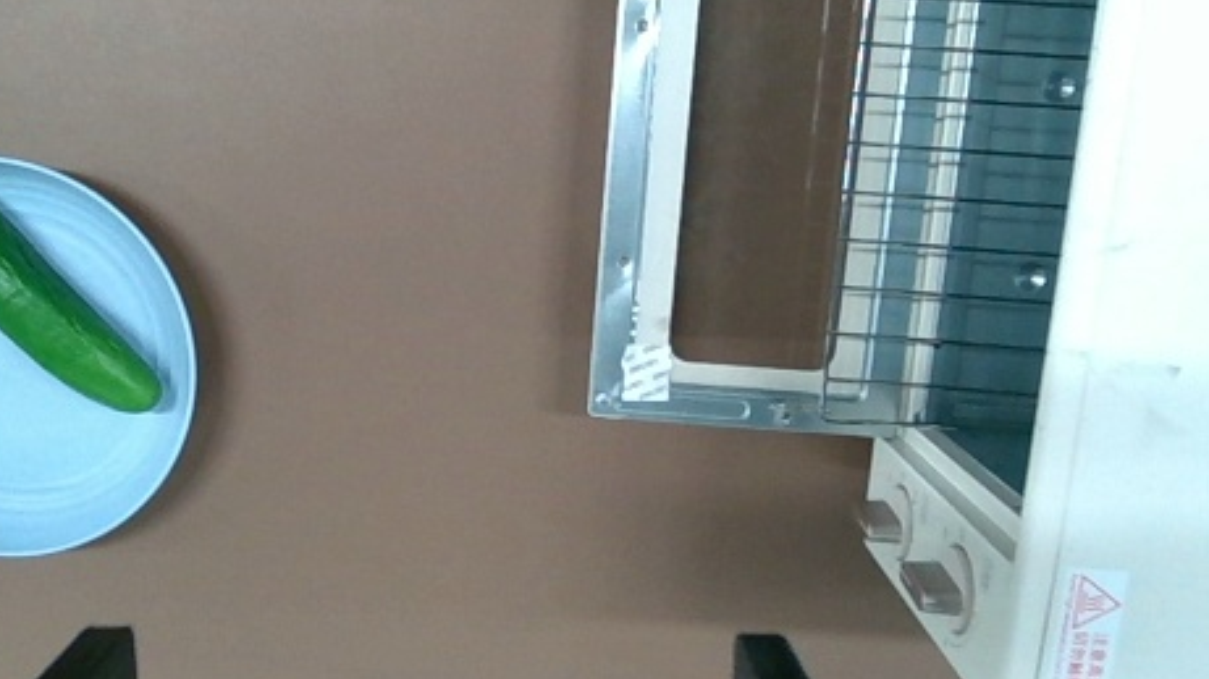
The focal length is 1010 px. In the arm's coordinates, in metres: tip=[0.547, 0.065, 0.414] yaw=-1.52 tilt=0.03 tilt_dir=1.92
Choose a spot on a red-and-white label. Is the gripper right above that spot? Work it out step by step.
Red-and-white label: at (1092, 612)
Where the gripper would land: (522, 281)
Gap right in the picture ≈ 0.214 m
Gap up in the picture ≈ -0.100 m
Picture right, in the arm's axes = (cos(yaw), sin(yaw)) = (cos(-1.52), sin(-1.52)) = (0.051, -0.999)
Picture up, in the arm's axes = (-sin(yaw), cos(yaw)) = (0.999, 0.051)
Move = gap right × picture right + gap up × picture up = 0.214 × (0.051, -0.999) + (-0.100) × (0.999, 0.051) = (-0.089, -0.219) m
New position = tip + move = (0.547, 0.065) + (-0.089, -0.219) = (0.458, -0.154) m
Distance to move = √((-0.089)² + (-0.219)²) = 0.236 m
Lined up (within 0.02 m)? 0.236 ≥ 0.02, so no
